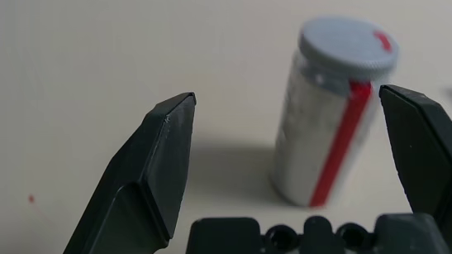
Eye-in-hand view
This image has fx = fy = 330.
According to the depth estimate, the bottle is six inches from the camera.
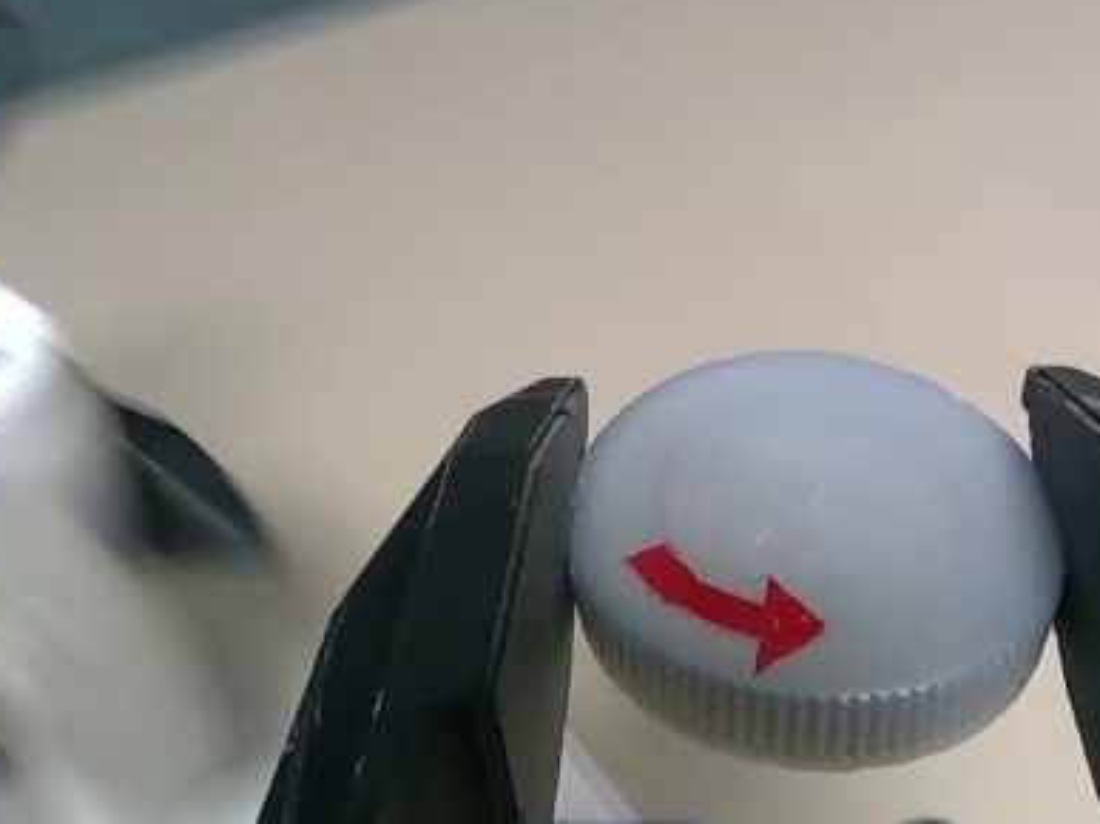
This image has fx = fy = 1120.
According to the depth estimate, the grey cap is four inches from the camera.
